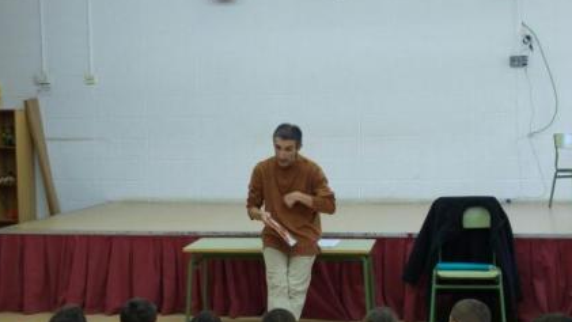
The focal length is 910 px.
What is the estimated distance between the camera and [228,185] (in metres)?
8.60

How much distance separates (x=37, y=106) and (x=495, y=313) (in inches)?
191

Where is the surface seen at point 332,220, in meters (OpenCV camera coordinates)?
(0.36, 0.46, 6.98)

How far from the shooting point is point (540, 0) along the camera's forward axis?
8132mm

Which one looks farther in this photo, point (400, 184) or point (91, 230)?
point (400, 184)

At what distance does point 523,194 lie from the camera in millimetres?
8216

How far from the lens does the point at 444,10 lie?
8.26m

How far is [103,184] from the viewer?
879cm

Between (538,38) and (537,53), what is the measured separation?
13cm

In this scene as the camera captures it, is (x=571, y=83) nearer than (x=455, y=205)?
No

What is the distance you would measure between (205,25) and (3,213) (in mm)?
2560

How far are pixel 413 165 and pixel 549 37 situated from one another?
164 cm

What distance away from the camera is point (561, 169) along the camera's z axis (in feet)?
26.2

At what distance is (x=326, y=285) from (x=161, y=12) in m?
3.65

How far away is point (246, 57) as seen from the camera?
8.53m

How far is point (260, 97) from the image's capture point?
852 cm

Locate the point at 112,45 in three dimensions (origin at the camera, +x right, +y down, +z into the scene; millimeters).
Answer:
(-1660, -1097, 8686)

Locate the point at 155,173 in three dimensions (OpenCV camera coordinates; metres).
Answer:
(-1.25, 0.12, 8.70)

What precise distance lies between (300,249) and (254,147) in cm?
317

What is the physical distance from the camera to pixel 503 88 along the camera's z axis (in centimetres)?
820

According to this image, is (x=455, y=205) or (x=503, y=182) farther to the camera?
(x=503, y=182)
